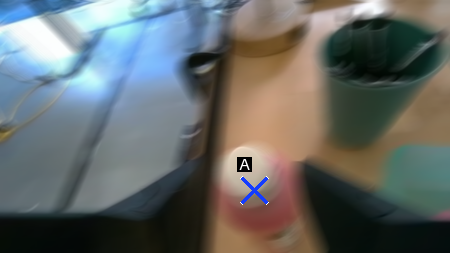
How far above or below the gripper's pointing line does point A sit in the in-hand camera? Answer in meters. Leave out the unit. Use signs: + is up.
-0.008
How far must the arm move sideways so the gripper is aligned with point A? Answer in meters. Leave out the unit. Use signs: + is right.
0.003
